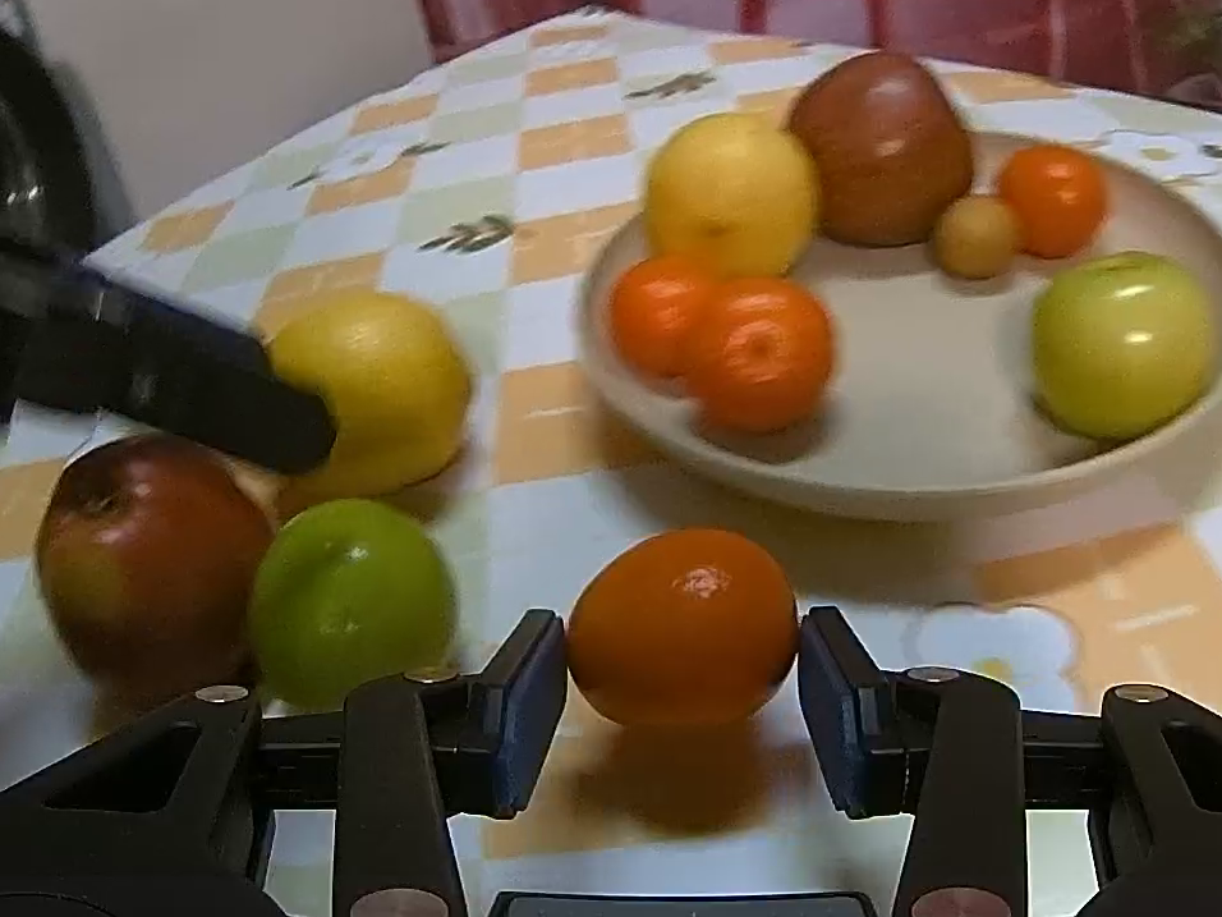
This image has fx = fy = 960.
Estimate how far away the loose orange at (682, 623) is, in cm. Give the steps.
Actual span ≈ 3.1 cm
Edges: (682, 530), (682, 730)
Span in the image = 730 − 530 = 200 px
Distance = focal length × actual span / span in the image = 960 × 3.1 / 200 = 14.9 cm
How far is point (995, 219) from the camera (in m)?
0.274
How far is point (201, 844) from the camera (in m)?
0.060
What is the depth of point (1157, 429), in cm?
20.5
